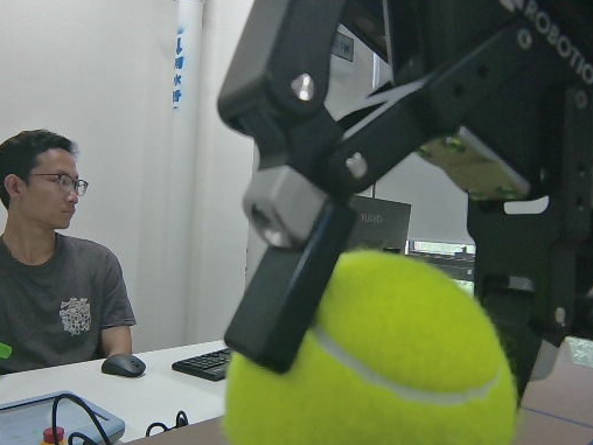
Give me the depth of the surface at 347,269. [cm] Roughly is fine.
12cm
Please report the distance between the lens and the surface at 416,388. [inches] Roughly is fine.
4in
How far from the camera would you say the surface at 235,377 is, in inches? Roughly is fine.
5in
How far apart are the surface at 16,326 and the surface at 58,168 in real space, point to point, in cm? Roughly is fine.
40cm
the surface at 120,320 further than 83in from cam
no
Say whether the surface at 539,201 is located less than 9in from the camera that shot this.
yes
